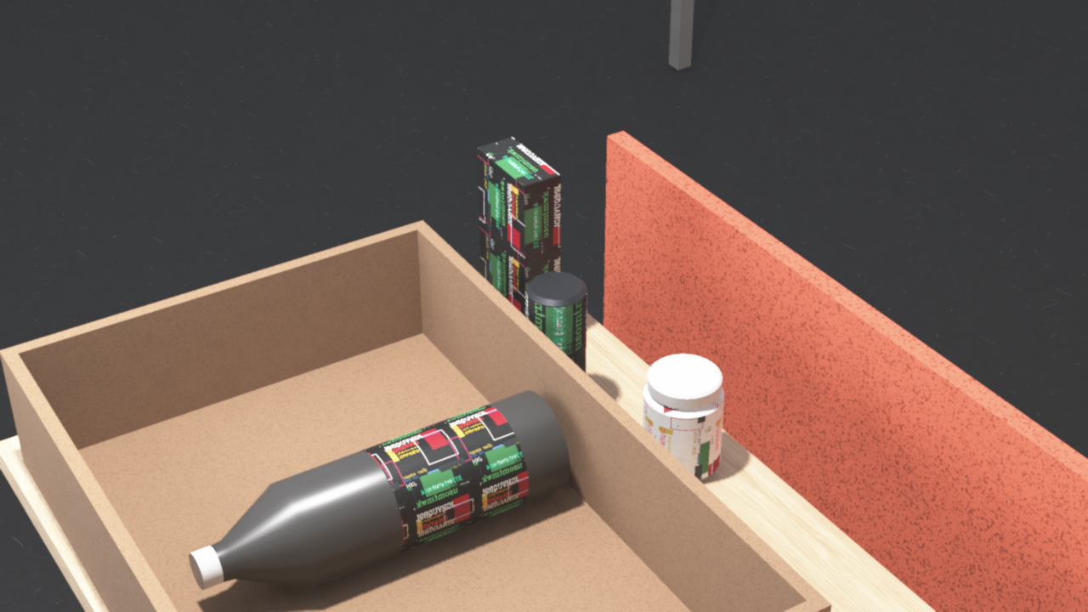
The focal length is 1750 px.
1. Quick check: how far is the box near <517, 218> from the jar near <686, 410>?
25 centimetres
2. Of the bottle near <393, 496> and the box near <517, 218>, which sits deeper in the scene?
the box
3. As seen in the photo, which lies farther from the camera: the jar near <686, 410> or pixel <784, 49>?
pixel <784, 49>
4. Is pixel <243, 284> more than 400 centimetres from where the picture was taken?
no
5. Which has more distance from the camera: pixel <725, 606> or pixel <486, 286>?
pixel <486, 286>
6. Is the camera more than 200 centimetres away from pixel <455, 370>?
no
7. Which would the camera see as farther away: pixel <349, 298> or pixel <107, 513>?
pixel <349, 298>
